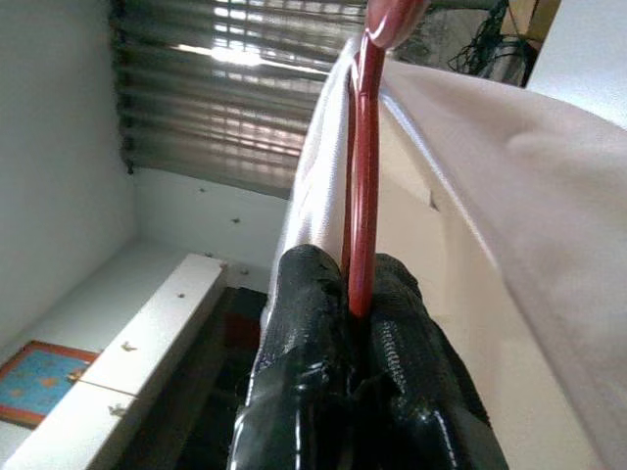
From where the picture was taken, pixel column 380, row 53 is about 7.7 centimetres away.
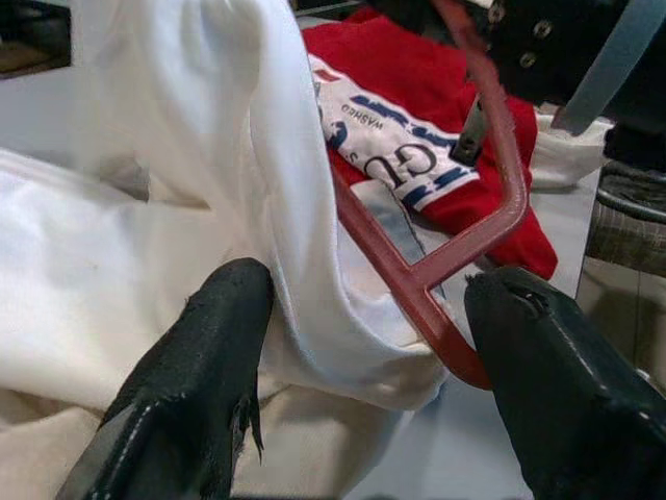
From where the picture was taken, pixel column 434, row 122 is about 37.3 centimetres away.
